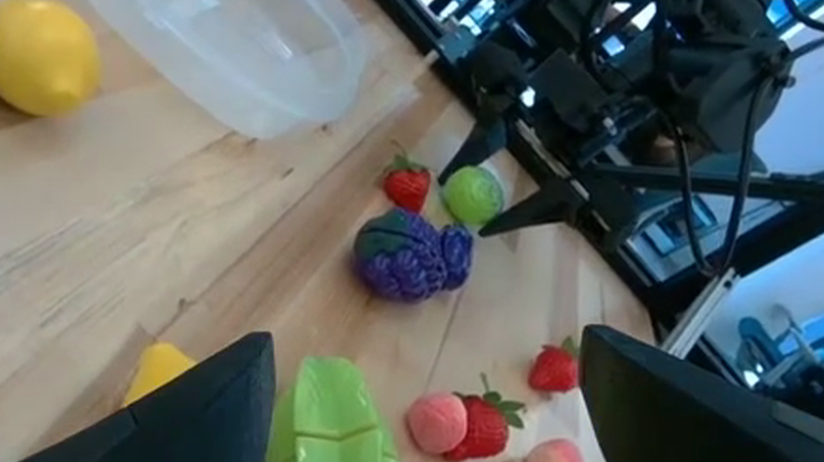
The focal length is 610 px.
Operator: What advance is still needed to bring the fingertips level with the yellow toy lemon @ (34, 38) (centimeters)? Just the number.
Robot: 14
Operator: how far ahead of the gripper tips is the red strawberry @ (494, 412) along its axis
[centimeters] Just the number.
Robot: 17
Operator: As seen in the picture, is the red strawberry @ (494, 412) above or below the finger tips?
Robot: below
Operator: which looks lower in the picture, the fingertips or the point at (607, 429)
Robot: the point at (607, 429)
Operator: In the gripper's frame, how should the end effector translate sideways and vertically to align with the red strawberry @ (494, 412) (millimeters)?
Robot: right: 55 and down: 132
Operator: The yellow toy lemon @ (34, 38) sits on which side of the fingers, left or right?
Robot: left
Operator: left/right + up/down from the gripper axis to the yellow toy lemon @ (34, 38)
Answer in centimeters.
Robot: left: 13 and up: 5
